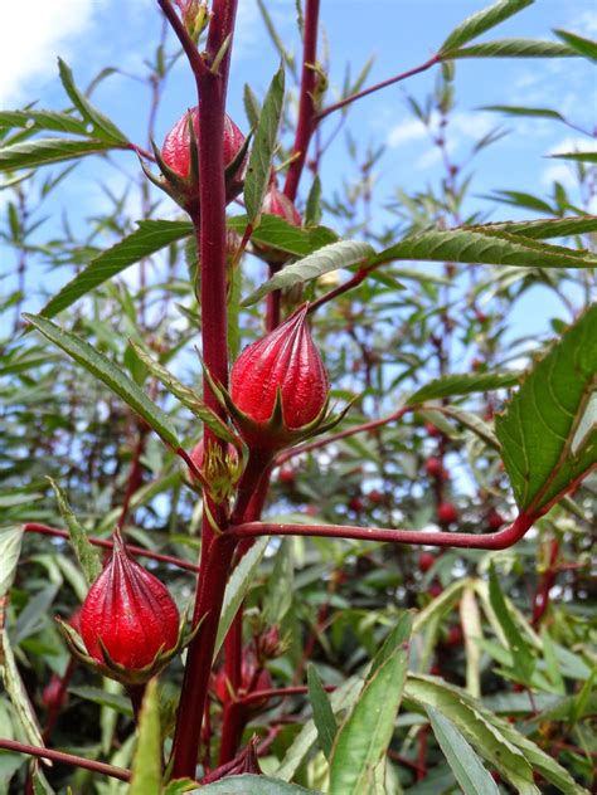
A grasp on the hibiscus sabdariffa fruit near (126,620) requires a jaw opening of about 3.7 centimeters.
The physical length of the red stem near (398,536) comes to roughly 8.8 centimeters.
The narrow lanceolate leaf near (263,147) sits 41.1 centimeters from the camera.
Measured from the camera, the hibiscus sabdariffa fruit near (126,620) is 39.4 centimeters away.
